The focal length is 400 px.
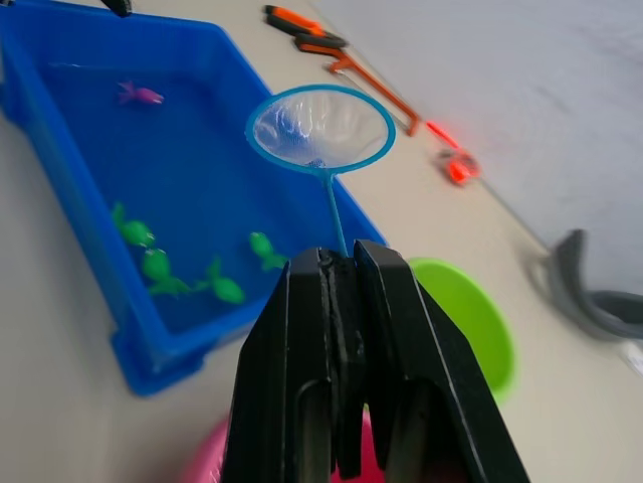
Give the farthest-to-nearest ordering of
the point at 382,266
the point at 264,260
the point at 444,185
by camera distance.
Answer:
the point at 444,185 → the point at 264,260 → the point at 382,266

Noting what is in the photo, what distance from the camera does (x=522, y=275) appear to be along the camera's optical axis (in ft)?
1.869

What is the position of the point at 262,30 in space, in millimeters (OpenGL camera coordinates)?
(-92, 326, -615)

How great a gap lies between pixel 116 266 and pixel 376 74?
2.133 feet

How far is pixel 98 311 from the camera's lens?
9.77 inches

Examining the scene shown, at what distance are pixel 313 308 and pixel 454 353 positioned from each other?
0.077 ft

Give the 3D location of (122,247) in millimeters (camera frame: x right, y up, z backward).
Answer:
(-115, -5, -226)

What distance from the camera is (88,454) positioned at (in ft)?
0.685

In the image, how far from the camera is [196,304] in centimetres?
26.9

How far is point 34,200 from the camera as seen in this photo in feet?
0.879

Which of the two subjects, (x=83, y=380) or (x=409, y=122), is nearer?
(x=83, y=380)

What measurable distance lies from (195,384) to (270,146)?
16.0 centimetres

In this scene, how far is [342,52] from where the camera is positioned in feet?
2.275

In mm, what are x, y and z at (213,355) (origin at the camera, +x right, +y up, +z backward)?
(-72, -79, -263)

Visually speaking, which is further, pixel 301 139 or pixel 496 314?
pixel 496 314

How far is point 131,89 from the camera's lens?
1.147 feet

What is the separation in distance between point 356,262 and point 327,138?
0.430 ft

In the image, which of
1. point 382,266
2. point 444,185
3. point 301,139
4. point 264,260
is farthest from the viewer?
point 444,185

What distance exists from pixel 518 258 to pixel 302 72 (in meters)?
0.433

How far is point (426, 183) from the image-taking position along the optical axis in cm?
59.1

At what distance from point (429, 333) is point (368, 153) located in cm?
14.7

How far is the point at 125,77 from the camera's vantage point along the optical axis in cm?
35.4

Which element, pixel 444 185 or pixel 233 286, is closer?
pixel 233 286
